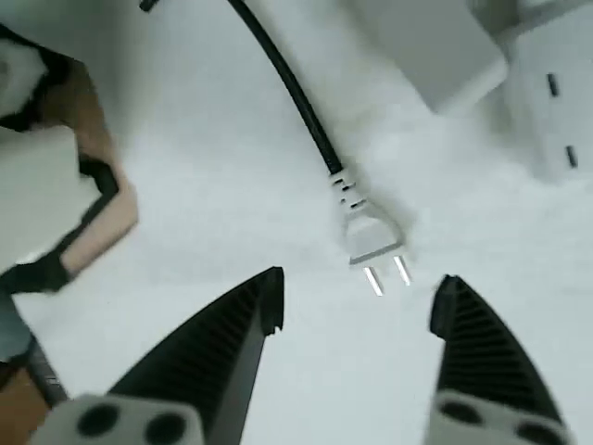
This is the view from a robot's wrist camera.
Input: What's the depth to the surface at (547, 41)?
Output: 119mm
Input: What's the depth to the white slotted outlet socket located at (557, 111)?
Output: 127mm
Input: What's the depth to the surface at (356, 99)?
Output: 152mm
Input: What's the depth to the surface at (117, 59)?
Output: 157mm
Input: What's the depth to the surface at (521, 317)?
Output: 182mm
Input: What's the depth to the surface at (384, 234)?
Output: 173mm
